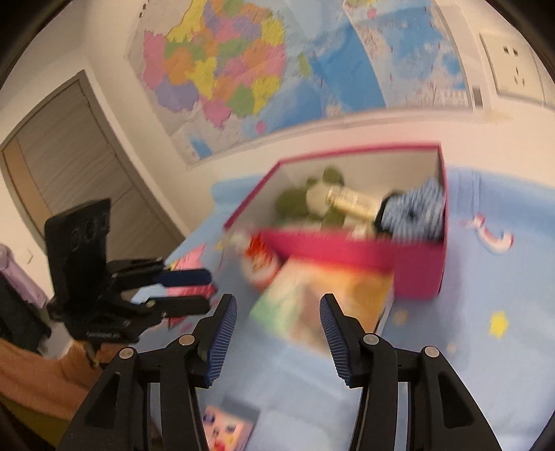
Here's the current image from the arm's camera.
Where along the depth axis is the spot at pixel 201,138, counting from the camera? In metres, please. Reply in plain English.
Along the camera's viewing axis, the spot at pixel 201,138 is 0.579 meters out.

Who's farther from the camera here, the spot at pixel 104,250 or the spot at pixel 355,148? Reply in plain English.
When the spot at pixel 104,250 and the spot at pixel 355,148 are compared by camera distance, the farther is the spot at pixel 355,148.

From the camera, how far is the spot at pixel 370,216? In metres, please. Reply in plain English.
The spot at pixel 370,216 lies at roughly 0.245 meters from the camera.

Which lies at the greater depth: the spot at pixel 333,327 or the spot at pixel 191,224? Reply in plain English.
For the spot at pixel 333,327 versus the spot at pixel 191,224, the deeper object is the spot at pixel 191,224.

